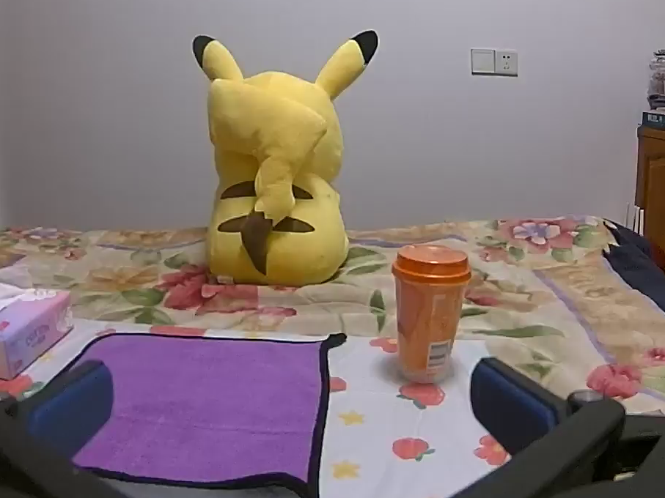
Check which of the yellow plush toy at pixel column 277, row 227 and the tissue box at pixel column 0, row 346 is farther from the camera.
the yellow plush toy
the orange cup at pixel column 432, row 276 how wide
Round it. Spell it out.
six centimetres
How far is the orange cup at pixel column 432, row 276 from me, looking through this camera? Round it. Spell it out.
fifty-one centimetres
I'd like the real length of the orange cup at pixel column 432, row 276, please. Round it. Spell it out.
fifteen centimetres
